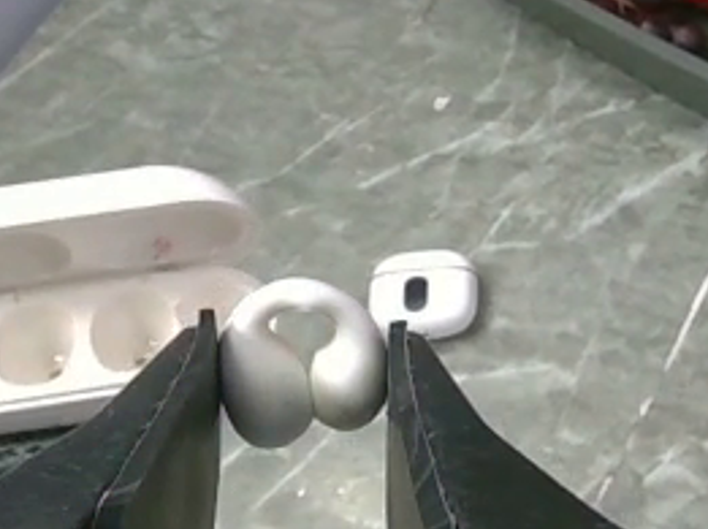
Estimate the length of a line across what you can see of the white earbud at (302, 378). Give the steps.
Real span ≈ 2.2 cm
Endpoints: (302, 278), (302, 432)
Apparent span = 432 - 278 = 154 px
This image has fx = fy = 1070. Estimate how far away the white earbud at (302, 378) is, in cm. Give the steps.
Depth = focal length × real span / apparent span = 1070 × 2.2 / 154 = 15.3 cm
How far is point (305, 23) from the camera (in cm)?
68.3
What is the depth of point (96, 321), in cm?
18.3
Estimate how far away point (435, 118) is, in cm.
60.5
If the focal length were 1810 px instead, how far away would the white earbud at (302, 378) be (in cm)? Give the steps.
Depth = focal length × real span / apparent span = 1810 × 2.2 / 154 = 25.9 cm
